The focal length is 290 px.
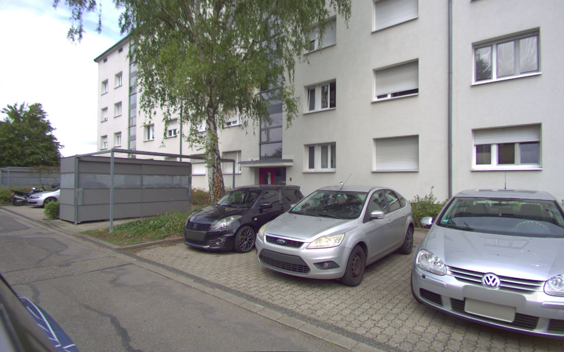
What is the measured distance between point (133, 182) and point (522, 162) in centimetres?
1337

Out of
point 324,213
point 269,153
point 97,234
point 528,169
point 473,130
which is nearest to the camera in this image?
point 324,213

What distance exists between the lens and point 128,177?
440 inches

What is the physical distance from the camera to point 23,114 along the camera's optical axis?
81.1 feet

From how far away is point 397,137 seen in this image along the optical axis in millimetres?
11364

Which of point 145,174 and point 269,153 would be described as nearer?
point 145,174

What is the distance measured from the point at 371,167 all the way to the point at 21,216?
51.2ft

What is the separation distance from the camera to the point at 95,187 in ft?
33.9

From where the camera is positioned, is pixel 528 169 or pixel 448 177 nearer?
pixel 528 169

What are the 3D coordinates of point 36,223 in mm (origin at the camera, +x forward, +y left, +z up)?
(10674, 8787, -1732)

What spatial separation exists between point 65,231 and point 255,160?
911 centimetres

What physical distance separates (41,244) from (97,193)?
3.44 meters

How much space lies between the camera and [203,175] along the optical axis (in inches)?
756

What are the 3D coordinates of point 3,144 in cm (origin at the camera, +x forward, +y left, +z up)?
(2359, 2202, 241)

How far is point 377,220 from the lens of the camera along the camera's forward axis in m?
4.95

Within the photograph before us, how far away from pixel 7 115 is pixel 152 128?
1222 cm

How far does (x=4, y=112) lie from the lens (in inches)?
959

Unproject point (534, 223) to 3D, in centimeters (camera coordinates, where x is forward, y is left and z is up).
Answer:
(441, -386, -71)

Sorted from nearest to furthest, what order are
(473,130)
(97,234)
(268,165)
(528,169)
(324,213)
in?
(324,213) < (97,234) < (528,169) < (473,130) < (268,165)

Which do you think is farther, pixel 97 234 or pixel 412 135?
pixel 412 135

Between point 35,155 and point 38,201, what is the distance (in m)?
10.2

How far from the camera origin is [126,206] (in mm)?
10989

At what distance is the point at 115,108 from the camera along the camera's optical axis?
93.6 ft
